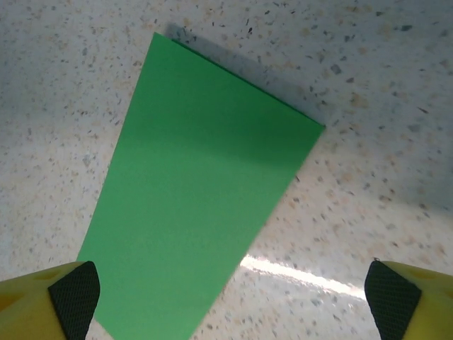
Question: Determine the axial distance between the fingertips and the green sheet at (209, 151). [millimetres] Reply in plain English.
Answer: About 72 mm.

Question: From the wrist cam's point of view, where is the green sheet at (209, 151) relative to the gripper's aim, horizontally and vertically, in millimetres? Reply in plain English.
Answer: I'd say 11 mm left and 16 mm up.

